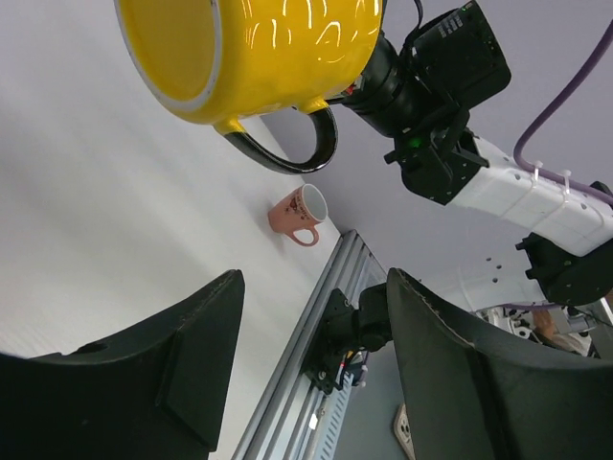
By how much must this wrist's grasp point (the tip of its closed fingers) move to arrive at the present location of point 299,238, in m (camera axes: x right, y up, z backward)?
(-0.024, 0.005, -0.552)

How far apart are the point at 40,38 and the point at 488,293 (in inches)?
24.91

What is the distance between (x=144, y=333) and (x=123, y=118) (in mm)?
482

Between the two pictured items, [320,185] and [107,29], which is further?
[320,185]

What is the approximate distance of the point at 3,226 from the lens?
1.096 ft

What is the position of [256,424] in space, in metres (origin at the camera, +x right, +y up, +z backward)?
(-0.070, -0.244, -0.470)

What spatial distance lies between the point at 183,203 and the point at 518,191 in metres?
0.406

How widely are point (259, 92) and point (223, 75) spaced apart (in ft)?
0.051

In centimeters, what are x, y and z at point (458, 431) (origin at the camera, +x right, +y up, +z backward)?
(3.0, -4.1, -7.5)

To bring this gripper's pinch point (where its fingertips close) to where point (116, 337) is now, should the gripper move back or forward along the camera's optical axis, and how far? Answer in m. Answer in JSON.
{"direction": "back", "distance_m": 0.067}

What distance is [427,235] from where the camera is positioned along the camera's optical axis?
86.1cm

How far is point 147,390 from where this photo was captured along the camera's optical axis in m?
0.067

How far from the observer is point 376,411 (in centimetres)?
68.5

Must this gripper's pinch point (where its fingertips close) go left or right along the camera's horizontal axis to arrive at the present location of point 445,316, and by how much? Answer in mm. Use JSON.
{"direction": "right", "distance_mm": 33}

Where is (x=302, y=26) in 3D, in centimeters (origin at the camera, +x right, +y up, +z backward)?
(-0.3, 7.6, -13.9)

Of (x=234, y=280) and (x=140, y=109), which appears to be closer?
(x=234, y=280)

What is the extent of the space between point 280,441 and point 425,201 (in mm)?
556

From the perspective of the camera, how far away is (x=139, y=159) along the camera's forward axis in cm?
48.2

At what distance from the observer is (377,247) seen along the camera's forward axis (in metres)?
0.919

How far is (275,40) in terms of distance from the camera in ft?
0.441

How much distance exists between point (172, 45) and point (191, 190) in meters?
0.402

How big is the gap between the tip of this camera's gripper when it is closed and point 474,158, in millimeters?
255

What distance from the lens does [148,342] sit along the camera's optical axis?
0.078m

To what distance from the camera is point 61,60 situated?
0.446 metres

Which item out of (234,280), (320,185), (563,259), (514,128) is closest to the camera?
(234,280)

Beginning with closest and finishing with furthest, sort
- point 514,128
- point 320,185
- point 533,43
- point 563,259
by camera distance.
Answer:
point 563,259 < point 533,43 < point 514,128 < point 320,185

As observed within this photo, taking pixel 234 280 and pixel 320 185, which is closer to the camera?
pixel 234 280
